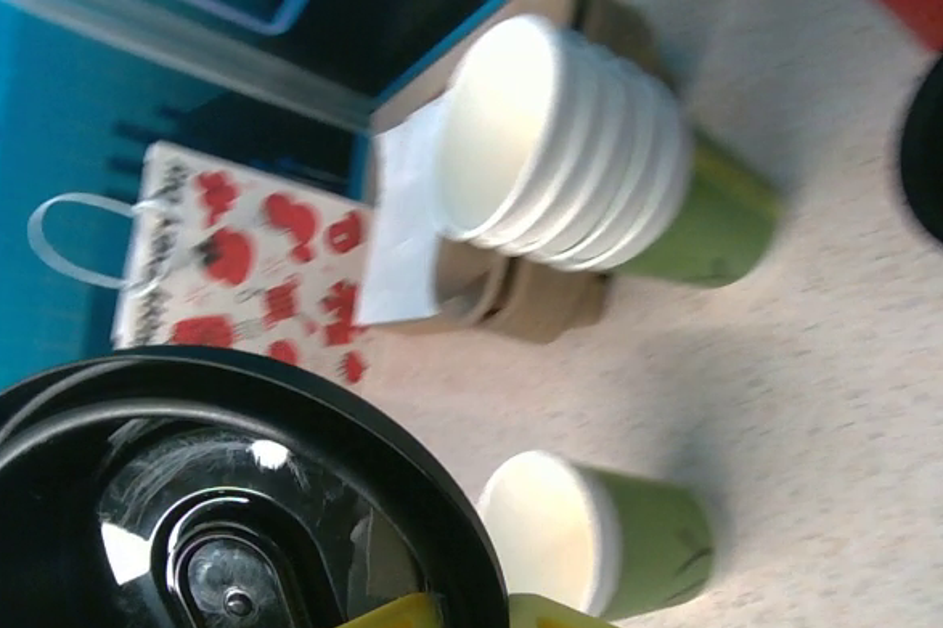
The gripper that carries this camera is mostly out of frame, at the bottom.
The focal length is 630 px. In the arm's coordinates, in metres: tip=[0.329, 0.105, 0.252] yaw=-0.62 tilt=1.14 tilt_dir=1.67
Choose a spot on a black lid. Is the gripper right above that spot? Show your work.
Black lid: pixel (940, 132)
Where the gripper would land: right of the image
Gap right in the image ≈ 0.022 m (measured in the arm's xy plane; from this camera angle, the point appears left of the landing spot)
Gap up in the image ≈ 0.156 m
Image right, in the arm's axes = (cos(yaw), sin(yaw)) = (cos(-0.62), sin(-0.62)) = (0.814, -0.581)
Image up, in the arm's axes = (-sin(yaw), cos(yaw)) = (0.581, 0.814)
Move = gap right × image right + gap up × image up = 0.022 × (0.814, -0.581) + 0.156 × (0.581, 0.814) = (0.109, 0.114) m
Goal = tip + move = (0.329, 0.105) + (0.109, 0.114) = (0.438, 0.219) m
Distance to move = √(0.109² + 0.114²) = 0.158 m
Lined up (within 0.02 m)? 0.158 ≥ 0.02, so no
